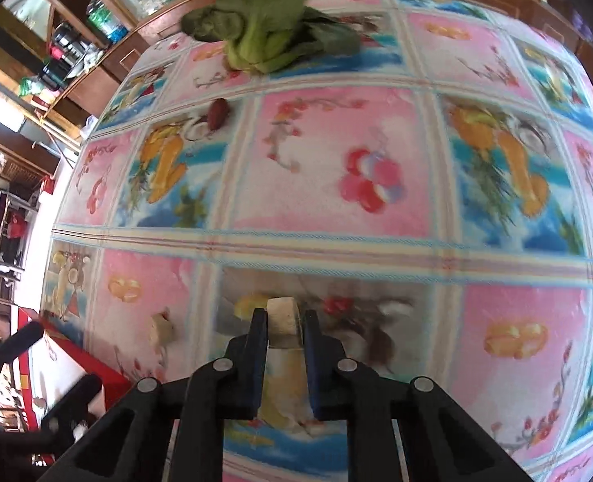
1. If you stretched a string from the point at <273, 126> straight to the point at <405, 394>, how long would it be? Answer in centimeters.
18.5 cm
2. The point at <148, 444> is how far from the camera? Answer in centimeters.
3.8 cm
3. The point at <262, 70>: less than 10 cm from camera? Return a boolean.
false
